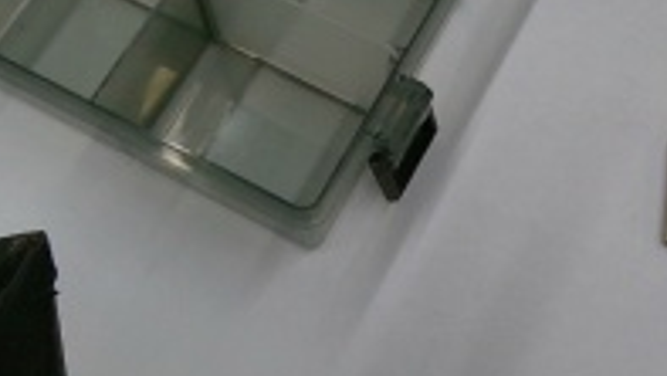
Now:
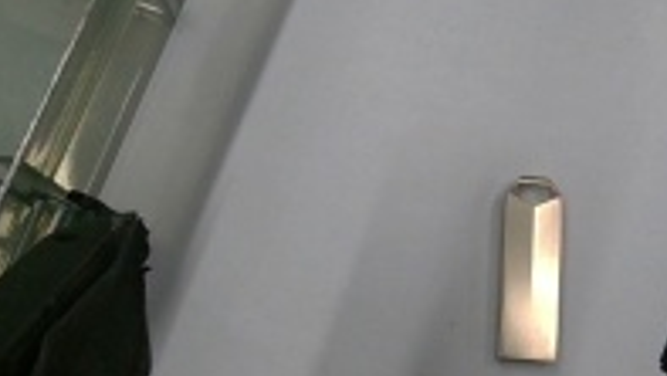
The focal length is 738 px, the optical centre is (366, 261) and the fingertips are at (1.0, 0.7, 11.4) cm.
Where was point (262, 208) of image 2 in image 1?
[508, 128]
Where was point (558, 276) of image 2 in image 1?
out of view
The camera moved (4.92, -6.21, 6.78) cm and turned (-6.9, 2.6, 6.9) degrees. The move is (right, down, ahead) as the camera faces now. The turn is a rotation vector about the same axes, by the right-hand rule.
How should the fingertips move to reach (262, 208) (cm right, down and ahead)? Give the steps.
Same point in image 1: (508, 128)
Lens distortion: small
Corrected for the turn = (508, 128) rotated by (6.9, -2.6, -6.9) degrees = (455, 21)
Parallax in x = 455 - 262 = 193 px
Pixels from centre = 455 - 366 = 89 px
Depth = (focal length * move right - pixels from centre * move ahead) / parallax = (738 * 4.92 - 89 * 6.78) / 193 = (3630.96 - 603.42) / 193 = 3027.54 / 193 = 15.7 cm
Right of the camera = (x - centre x) * depth / focal length = (262 - 366) * 15.7 / 738 = -2.2 cm
Down from the camera = (y - centre y) * depth / focal length = (208 - 261) * 15.7 / 738 = -1.1 cm
From the fingertips = (right, down, depth) - fingertips = (-2.2, -1.1, 15.7) - (1.0, 0.7, 11.4) = (-3.2, -1.8, 4.3) cm
Between the fingers? no
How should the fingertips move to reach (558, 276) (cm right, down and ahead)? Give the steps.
Same point in image 1: out of view, so can't triangulate
Depth ≈ 15.3 cm
Right of the camera = (x - centre x) * depth / focal length = (558 - 366) * 15.3 / 738 = 4.0 cm
Down from the camera = (y - centre y) * depth / focal length = (276 - 261) * 15.3 / 738 = 0.3 cm
From the fingertips = (right, down, depth) - fingertips = (4.0, 0.3, 15.3) - (1.0, 0.7, 11.4) = (3.0, -0.4, 3.9) cm
Between the fingers? no
